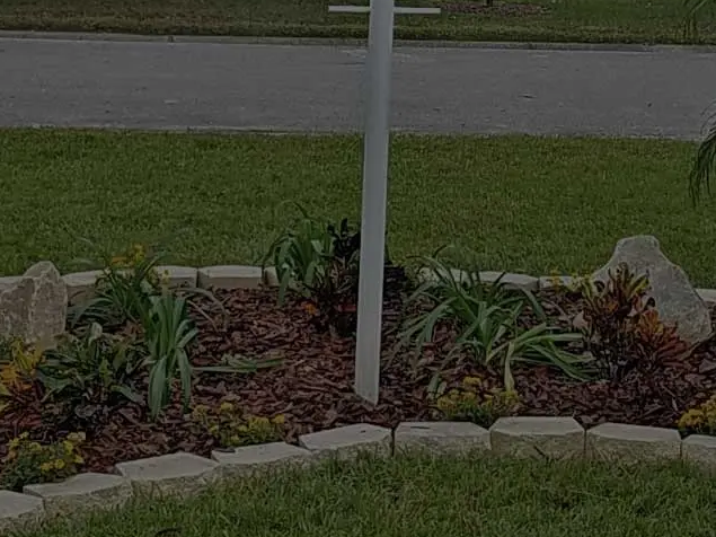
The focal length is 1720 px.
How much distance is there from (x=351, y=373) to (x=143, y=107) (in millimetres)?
5919

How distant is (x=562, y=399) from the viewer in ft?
14.8

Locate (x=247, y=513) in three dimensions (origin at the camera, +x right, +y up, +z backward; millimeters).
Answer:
(-239, -535, -3776)

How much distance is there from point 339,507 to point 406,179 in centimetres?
415

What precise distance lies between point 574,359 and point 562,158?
156 inches

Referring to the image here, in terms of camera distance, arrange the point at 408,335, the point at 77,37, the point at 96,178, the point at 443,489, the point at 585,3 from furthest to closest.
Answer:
the point at 585,3 > the point at 77,37 > the point at 96,178 > the point at 408,335 > the point at 443,489

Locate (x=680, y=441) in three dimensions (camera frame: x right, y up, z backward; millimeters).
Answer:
(788, -423, -4154)

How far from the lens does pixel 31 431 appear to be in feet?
13.6

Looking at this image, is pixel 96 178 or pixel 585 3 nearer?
pixel 96 178

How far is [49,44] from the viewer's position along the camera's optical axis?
13.8 m

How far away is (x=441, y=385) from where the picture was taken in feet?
14.8

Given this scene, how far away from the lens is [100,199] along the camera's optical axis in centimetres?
732

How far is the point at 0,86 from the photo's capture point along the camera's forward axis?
1117cm

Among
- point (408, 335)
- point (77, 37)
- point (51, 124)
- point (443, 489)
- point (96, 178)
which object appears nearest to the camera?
point (443, 489)

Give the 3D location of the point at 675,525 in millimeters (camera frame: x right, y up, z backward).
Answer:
(701, -566, -3749)

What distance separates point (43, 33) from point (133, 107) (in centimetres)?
441

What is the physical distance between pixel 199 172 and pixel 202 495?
166 inches

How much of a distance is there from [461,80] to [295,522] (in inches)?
337

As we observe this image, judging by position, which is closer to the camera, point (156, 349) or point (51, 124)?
point (156, 349)

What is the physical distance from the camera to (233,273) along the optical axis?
18.3ft

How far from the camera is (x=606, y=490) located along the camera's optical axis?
3.97 meters

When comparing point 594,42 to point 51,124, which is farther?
point 594,42

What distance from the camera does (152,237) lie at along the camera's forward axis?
6.56 meters
